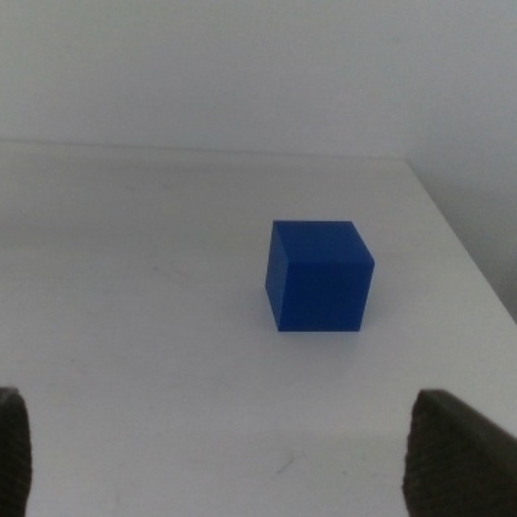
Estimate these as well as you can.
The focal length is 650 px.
- How much reach is still needed along the approach axis to get level with the blue cube located at (320,260)? A rough figure will do.
- 10 in
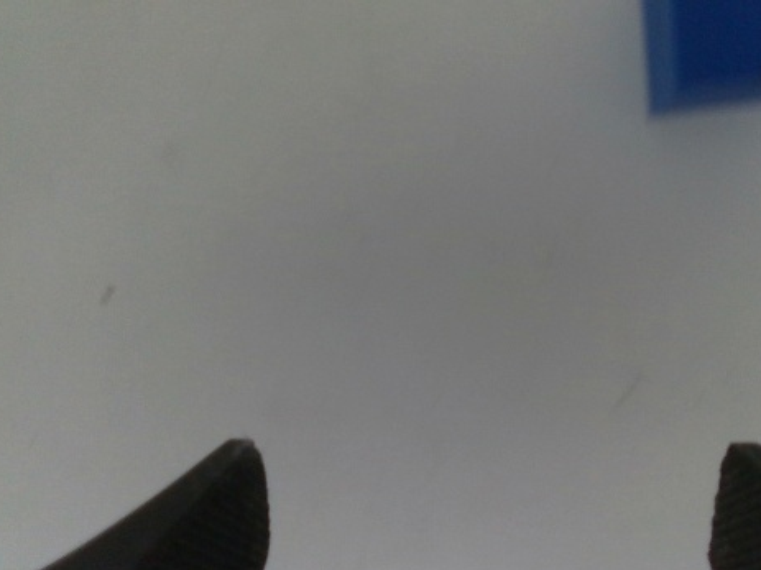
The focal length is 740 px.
- How much reach is still needed along the approach axis to get level with the blue cube located at (737,50)? A rough figure will do.
- 6 in
